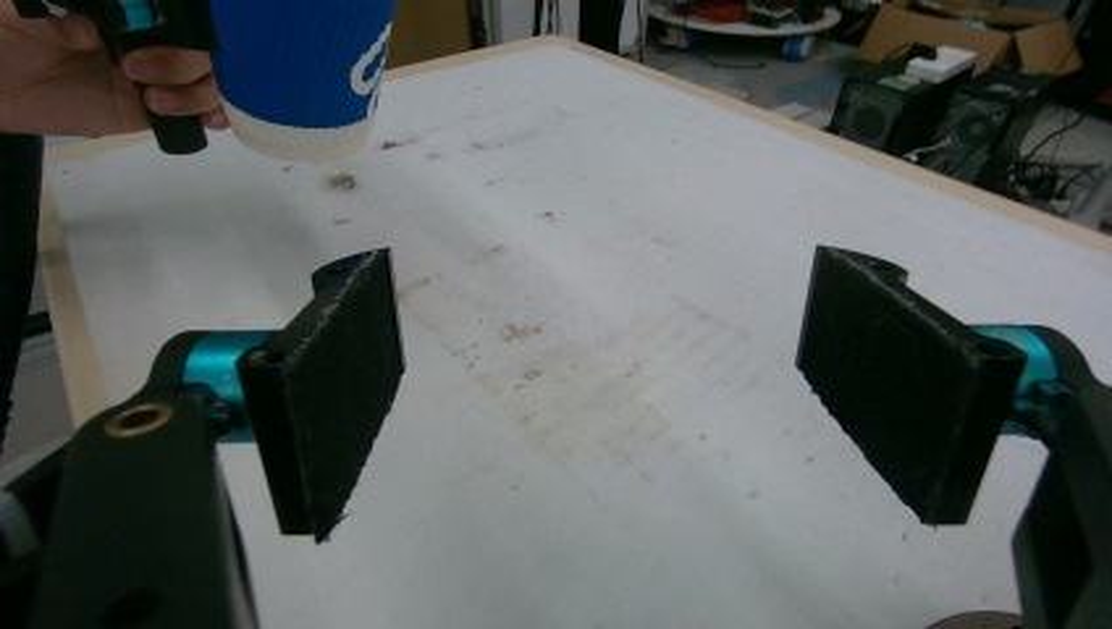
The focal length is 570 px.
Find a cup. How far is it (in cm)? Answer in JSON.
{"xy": [300, 56], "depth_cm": 19.9}
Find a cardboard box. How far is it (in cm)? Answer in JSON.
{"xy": [1021, 38], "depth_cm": 196.5}
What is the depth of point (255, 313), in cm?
30.8
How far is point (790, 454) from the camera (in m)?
0.240
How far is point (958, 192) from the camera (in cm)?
41.2
